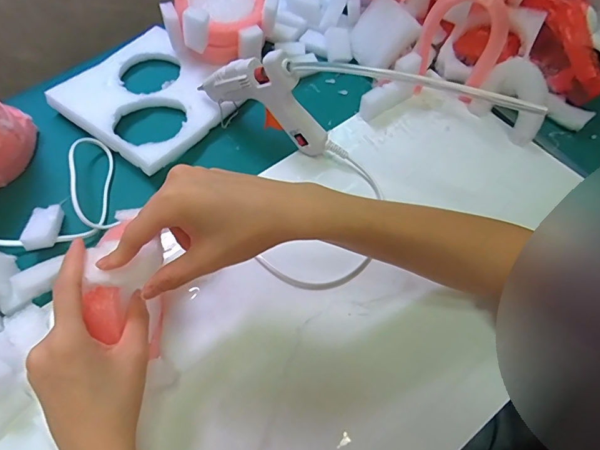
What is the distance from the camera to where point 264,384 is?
1.090ft

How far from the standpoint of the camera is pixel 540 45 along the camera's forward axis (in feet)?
1.647

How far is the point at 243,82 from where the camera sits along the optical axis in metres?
0.405

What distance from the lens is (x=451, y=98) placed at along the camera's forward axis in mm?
489

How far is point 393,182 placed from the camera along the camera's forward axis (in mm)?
431

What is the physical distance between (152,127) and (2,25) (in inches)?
11.67

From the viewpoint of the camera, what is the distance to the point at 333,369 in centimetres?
34.4

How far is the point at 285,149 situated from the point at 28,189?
28.4 cm

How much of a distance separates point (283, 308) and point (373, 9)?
0.369m

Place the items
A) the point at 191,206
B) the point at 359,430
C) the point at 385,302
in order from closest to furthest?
the point at 191,206, the point at 359,430, the point at 385,302

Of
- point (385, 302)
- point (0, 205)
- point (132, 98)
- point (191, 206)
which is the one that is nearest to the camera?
point (191, 206)

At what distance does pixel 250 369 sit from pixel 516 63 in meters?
0.399

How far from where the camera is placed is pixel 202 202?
9.31 inches

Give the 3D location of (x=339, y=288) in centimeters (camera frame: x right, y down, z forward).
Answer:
(3.5, 5.6, 37.0)

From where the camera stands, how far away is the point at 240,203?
24.5 cm

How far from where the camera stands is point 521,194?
0.433 meters

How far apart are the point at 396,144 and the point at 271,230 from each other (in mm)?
256

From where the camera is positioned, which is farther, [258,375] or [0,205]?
[0,205]

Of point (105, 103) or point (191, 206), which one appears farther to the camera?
point (105, 103)

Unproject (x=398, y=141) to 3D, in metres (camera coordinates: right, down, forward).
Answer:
(0.107, -0.090, 0.459)

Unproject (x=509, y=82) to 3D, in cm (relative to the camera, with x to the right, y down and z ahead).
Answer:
(22.1, -15.0, 44.9)

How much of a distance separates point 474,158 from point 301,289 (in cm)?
24.0
